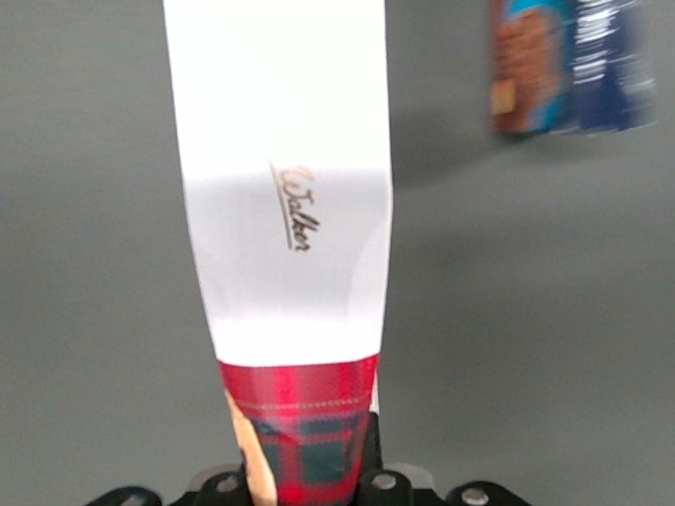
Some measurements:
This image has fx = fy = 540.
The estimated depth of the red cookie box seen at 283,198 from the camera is 99 mm.
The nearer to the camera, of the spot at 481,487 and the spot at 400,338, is the spot at 481,487.
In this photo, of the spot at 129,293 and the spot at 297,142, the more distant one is the spot at 129,293.
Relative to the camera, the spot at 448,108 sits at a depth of 363 mm.
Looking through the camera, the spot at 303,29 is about 92 mm away.
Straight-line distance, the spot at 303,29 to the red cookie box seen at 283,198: 29 mm.
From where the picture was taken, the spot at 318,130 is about 96 mm away.
